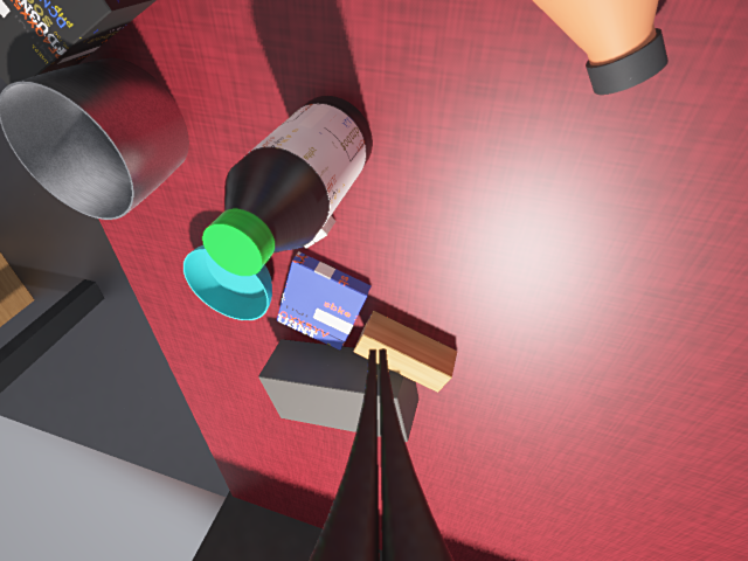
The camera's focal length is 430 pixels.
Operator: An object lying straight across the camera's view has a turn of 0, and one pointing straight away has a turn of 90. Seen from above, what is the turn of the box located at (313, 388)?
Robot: 11 deg.
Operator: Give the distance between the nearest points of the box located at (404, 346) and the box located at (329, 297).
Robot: 11 millimetres.
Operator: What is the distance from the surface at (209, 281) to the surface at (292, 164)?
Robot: 245 millimetres.
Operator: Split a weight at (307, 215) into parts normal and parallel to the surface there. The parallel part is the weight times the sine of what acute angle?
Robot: 61 deg.
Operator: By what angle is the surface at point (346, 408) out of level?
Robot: 0 deg.
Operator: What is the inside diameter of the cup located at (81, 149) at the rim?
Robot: 93 millimetres.
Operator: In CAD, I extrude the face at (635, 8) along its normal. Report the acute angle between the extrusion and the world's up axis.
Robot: 32 deg.
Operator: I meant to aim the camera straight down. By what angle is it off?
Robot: 45 deg.
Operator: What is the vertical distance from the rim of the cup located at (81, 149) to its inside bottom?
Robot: 63 millimetres.
